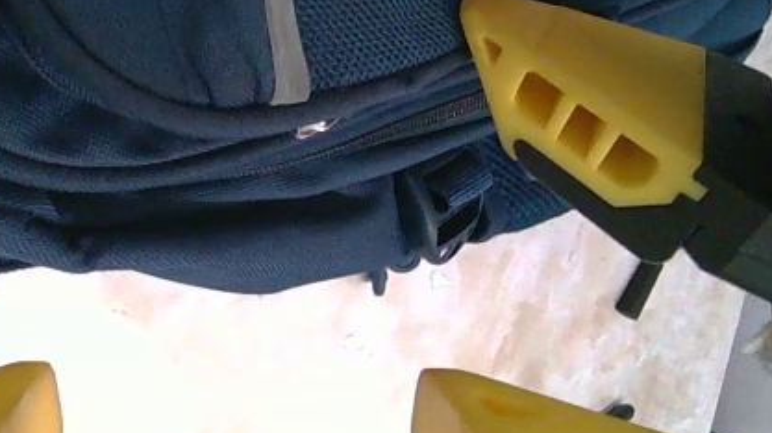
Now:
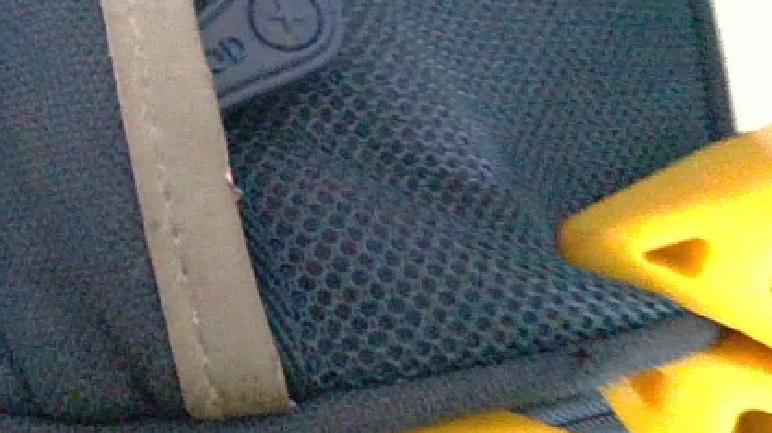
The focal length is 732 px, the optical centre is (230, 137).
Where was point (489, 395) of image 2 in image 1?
moved
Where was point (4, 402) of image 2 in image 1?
on the gripper
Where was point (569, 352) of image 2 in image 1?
on the gripper
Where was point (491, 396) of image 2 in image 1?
moved
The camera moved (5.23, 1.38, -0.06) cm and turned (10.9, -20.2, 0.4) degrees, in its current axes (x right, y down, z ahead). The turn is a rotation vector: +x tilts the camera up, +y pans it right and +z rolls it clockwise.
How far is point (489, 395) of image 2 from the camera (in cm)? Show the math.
Match in image 1: it moved, so can't triangulate
Depth ≈ 7.0 cm
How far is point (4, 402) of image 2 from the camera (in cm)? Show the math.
Match in image 1: it moves with the camera, so can't triangulate
Depth ≈ 6.8 cm
